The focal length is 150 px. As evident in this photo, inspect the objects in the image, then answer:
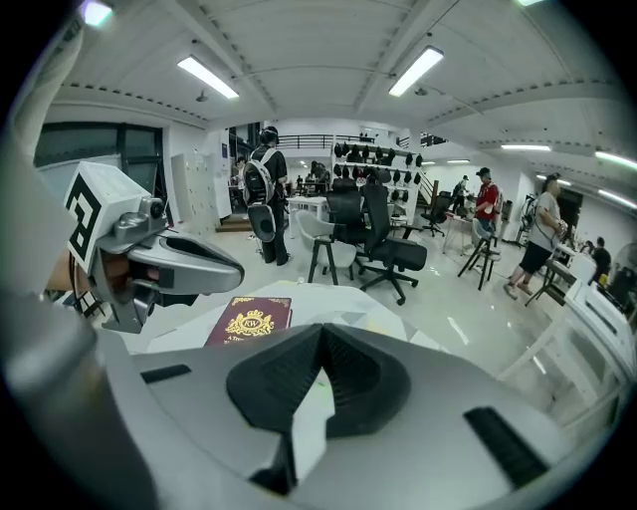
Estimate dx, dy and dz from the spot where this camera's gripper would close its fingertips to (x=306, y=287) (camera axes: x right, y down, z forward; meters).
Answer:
(-0.047, 0.055, 0.333)

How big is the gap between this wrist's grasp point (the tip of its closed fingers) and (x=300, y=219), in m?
1.146

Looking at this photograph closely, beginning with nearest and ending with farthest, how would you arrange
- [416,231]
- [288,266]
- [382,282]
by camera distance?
[382,282], [288,266], [416,231]

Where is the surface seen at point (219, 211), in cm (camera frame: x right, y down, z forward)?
(-269.5, -102.3, 334.3)

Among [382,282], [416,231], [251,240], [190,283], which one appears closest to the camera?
[190,283]

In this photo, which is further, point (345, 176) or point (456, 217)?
point (345, 176)

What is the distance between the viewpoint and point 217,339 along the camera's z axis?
22.0 cm

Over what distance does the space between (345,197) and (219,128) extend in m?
4.029

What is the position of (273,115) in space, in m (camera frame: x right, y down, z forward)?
(-1.202, -3.217, 2.713)

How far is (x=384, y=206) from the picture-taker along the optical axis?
1.435 meters

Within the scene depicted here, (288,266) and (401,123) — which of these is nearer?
(288,266)

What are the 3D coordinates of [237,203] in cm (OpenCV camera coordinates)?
(-288.3, -158.6, 446.2)

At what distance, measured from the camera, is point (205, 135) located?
9.089 ft

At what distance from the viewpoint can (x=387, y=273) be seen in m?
1.459

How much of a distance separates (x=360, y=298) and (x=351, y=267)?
3.883ft

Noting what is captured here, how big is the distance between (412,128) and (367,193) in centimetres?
360.3

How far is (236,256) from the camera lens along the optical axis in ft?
7.227

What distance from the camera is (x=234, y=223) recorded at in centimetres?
343.2

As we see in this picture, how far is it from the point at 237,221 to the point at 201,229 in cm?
90.7

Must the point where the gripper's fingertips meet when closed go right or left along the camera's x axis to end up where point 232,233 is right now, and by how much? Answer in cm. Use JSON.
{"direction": "left", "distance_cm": 211.1}

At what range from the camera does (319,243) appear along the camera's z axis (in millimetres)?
1046

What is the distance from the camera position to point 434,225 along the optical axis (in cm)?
354.3

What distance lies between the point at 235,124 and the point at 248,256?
138.05 inches

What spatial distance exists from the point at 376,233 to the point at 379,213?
0.209 meters

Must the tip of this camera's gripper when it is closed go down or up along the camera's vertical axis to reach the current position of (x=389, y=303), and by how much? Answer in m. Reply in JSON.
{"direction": "down", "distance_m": 0.438}

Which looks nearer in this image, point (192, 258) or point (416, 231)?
point (192, 258)

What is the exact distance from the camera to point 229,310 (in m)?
0.288
